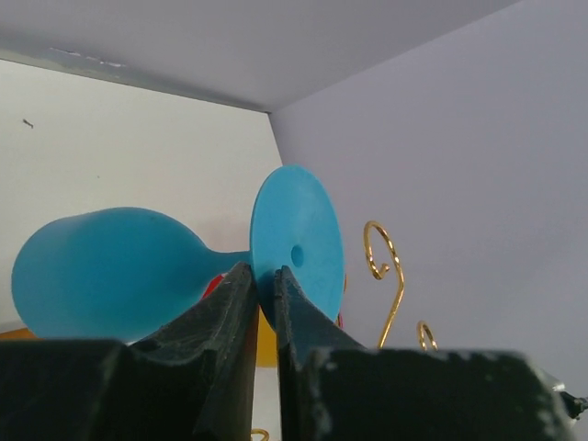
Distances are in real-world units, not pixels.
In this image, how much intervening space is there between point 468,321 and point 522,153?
0.354 m

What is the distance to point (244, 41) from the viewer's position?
1.939ft

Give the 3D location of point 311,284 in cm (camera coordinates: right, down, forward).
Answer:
(0.7, 2.7, 16.7)

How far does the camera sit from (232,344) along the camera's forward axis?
0.261 feet

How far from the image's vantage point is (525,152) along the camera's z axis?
773 mm

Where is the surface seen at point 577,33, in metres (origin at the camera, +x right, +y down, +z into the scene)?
(0.498, -0.329, 0.718)

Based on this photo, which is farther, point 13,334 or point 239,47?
point 239,47

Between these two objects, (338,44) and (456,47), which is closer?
(338,44)

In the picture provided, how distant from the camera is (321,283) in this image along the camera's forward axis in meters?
0.173

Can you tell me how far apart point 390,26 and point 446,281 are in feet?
1.698

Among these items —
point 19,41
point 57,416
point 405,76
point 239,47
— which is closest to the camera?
point 57,416

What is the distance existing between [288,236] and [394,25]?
0.654m

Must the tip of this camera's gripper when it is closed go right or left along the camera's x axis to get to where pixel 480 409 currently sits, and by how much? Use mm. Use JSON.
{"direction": "right", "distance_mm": 25}

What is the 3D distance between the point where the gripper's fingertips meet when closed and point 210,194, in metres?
0.536

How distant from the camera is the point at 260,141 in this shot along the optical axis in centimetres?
86.9

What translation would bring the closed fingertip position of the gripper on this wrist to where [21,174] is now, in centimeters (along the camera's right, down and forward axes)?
(-27.1, -6.6, 25.0)

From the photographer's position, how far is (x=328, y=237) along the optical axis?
18.5 cm

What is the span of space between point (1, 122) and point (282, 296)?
1.407ft

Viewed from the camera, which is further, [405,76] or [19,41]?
[405,76]

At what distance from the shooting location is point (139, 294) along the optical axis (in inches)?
7.09

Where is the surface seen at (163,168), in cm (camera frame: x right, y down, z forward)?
(-19.4, -7.7, 58.3)

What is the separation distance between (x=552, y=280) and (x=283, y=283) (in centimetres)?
83.6

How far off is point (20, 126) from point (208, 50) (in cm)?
28.5

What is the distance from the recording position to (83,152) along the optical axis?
47.0cm

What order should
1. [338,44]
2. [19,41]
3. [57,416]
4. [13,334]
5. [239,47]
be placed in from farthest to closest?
1. [338,44]
2. [239,47]
3. [19,41]
4. [13,334]
5. [57,416]

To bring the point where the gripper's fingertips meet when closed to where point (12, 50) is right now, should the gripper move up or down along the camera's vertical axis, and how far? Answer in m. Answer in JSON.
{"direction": "up", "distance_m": 0.207}

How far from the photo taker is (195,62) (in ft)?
1.991
